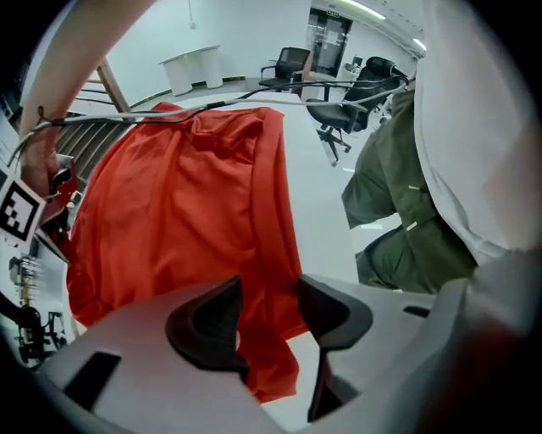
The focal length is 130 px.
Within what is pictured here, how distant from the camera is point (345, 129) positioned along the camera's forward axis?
0.927 metres

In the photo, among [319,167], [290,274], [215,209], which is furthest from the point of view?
[319,167]

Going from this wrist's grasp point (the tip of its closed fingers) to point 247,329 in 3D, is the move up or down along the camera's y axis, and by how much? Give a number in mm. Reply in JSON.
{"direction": "down", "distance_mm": 56}

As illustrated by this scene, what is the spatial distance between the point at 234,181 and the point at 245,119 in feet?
0.374

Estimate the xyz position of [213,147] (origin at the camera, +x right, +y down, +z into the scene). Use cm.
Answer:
(-8.3, -10.2, 17.0)

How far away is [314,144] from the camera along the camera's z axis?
0.211 meters

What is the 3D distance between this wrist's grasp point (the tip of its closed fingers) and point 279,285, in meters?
0.013

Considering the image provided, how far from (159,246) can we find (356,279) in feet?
0.757

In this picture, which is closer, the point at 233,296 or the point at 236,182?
the point at 233,296

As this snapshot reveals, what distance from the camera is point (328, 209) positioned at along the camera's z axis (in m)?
0.157

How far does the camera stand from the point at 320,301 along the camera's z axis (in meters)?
0.061

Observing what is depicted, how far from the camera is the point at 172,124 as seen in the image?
0.190 m

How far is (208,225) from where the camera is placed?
13.1cm

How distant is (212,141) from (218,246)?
0.152 m

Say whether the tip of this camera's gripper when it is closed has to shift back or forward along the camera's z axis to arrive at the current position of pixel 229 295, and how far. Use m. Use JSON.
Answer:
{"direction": "back", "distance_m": 0.039}

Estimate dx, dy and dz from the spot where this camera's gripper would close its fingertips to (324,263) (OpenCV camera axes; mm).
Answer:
(53, 0, 20)

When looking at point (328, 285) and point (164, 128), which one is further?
point (164, 128)

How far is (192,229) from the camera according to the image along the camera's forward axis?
0.128 m

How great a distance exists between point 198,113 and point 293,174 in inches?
9.03

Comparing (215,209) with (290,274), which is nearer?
(290,274)

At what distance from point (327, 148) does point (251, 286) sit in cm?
159.9

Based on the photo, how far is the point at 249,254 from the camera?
122mm

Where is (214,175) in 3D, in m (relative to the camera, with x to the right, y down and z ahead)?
(-0.070, -0.051, 0.154)

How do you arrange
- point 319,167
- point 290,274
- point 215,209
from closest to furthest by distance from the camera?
point 290,274 → point 215,209 → point 319,167

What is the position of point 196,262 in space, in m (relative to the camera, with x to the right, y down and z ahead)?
(-0.075, 0.049, 0.116)

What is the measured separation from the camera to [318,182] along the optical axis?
17.4cm

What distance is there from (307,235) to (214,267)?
106 millimetres
